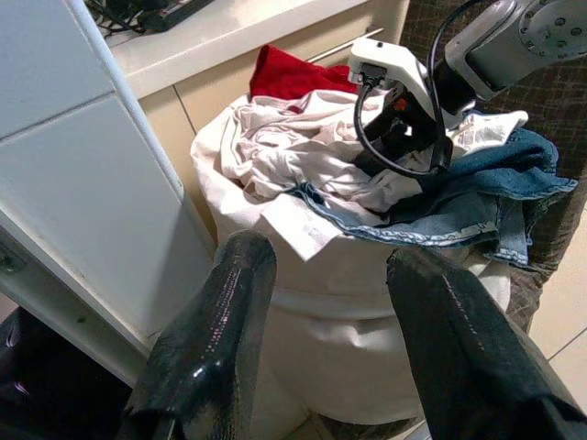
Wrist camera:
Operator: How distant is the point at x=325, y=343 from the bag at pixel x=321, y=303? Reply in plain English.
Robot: Close to 2.0 in.
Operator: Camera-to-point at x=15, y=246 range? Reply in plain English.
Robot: The point at x=15, y=246 sits about 11.2 in away.
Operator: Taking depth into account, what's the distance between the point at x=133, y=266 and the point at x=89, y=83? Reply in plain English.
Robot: Around 6.9 in.
